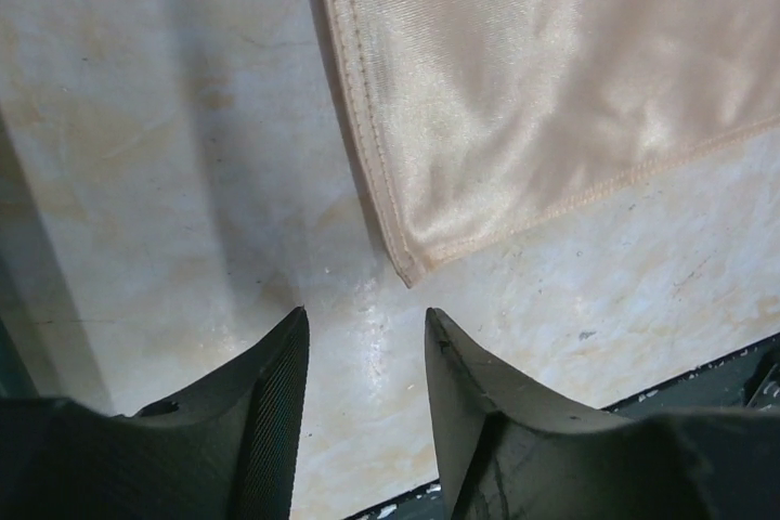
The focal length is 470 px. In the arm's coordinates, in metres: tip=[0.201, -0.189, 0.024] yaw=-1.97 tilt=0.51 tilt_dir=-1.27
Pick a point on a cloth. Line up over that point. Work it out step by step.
Cloth: pixel (527, 102)
Where the gripper would land: (351, 297)
Offset right in the picture ≈ 0.058 m
Offset up in the picture ≈ 0.061 m
Picture right, in the arm's axes = (cos(yaw), sin(yaw)) = (cos(-1.97), sin(-1.97)) = (-0.389, -0.921)
Picture up, in the arm's axes = (-sin(yaw), cos(yaw)) = (0.921, -0.389)
Move = offset right × picture right + offset up × picture up = 0.058 × (-0.389, -0.921) + 0.061 × (0.921, -0.389) = (0.034, -0.077) m
Goal = tip + move = (0.201, -0.189) + (0.034, -0.077) = (0.235, -0.266) m
Distance to move = √(0.034² + (-0.077)²) = 0.084 m
Lined up before the move (within 0.02 m)? 0.084 ≥ 0.02, so no
